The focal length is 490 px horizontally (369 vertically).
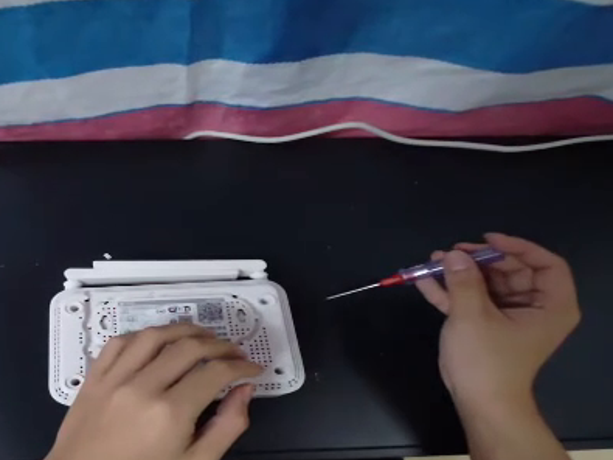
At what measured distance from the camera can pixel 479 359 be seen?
0.36 m

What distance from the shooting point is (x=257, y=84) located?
0.47 m

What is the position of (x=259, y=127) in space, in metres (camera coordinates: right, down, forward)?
(-0.053, -0.133, 0.530)

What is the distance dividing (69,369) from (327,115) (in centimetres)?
40.4

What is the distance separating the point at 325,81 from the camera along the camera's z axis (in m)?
0.49

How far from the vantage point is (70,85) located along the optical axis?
1.328ft

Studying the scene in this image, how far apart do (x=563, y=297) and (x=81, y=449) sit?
0.33m

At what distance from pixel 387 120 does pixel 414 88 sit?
0.05 meters

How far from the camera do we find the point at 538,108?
585 mm

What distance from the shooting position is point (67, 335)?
31.7 cm

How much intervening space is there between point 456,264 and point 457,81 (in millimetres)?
232

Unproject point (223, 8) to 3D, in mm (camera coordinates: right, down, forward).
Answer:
(-63, -202, 381)

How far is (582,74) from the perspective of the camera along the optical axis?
20.74 inches

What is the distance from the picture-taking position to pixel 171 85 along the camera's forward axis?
1.466ft

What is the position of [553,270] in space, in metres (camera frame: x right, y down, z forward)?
(0.156, 0.040, 0.384)

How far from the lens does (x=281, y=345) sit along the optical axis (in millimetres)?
358
